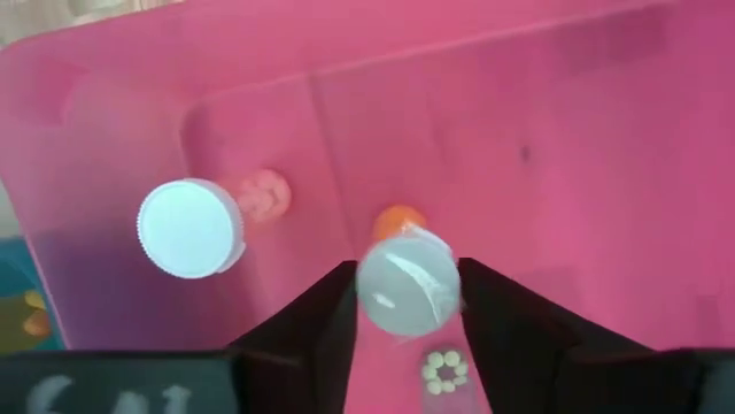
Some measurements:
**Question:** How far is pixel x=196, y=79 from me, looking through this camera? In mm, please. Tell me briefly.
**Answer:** 151 millimetres or so.

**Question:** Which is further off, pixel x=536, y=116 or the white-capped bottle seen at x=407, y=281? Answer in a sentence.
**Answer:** It's pixel x=536, y=116.

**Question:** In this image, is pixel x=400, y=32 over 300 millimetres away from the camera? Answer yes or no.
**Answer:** No

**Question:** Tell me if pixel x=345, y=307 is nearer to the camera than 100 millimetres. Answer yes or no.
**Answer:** Yes

